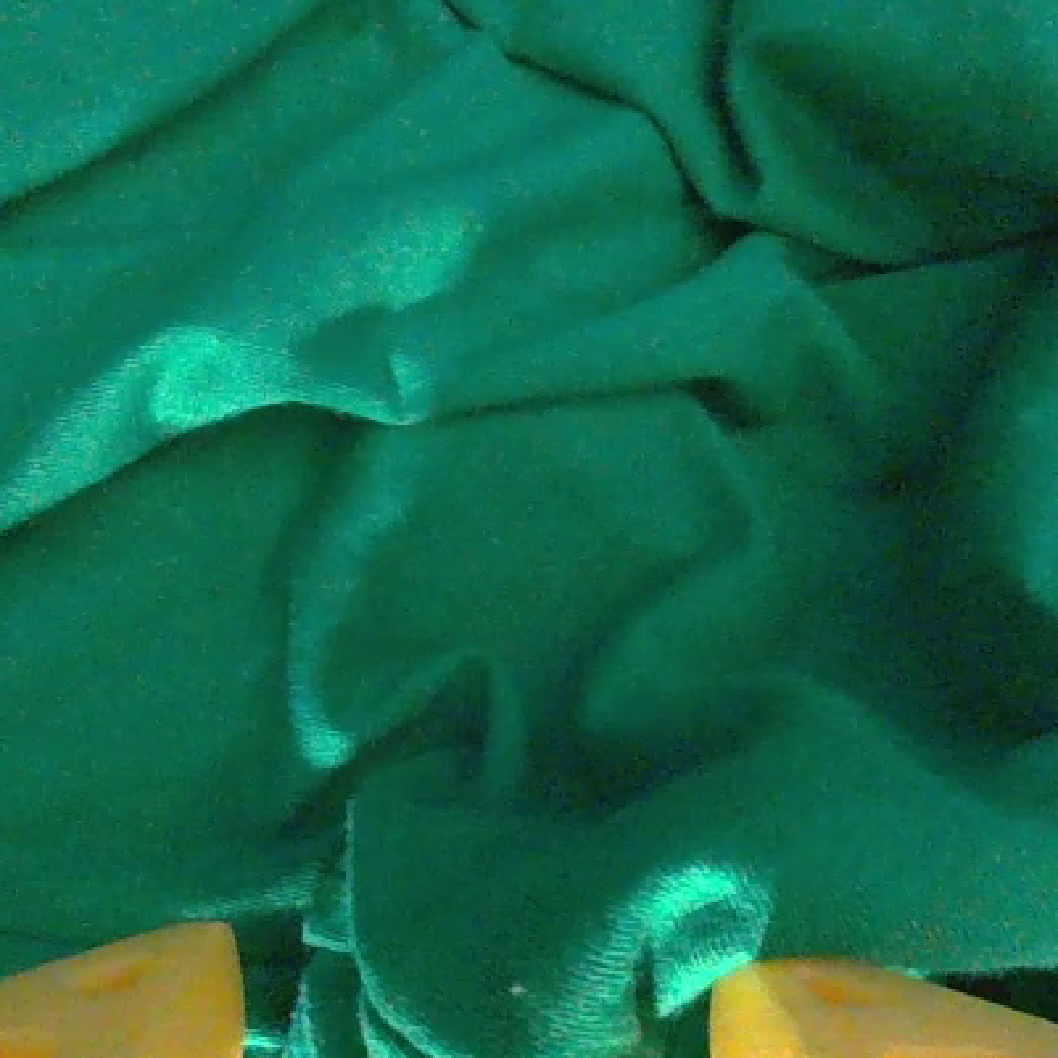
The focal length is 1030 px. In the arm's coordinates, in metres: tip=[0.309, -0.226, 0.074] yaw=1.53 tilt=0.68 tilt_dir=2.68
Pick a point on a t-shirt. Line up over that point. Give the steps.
T-shirt: at (515, 1009)
Going straight down, the gripper lands at: (475, 988)
Error right in the image ~ 0.002 m
Error up in the image ~ -0.001 m
Image right, in the arm's axes = (cos(yaw), sin(yaw)) = (cos(1.53), sin(1.53)) = (0.041, 0.999)
Image up, in the arm's axes = (-sin(yaw), cos(yaw)) = (-0.999, 0.041)
Move = error right * image right + error up * image up = 0.002 * (0.041, 0.999) + (-0.001) * (-0.999, 0.041) = (0.001, 0.002) m
Target = tip + move = (0.309, -0.226) + (0.001, 0.002) = (0.310, -0.224) m
Distance to move = sqrt(0.001**2 + 0.002**2) = 0.002 m
Lined up before the move (within 0.02 m)? 0.002 < 0.02, so yes
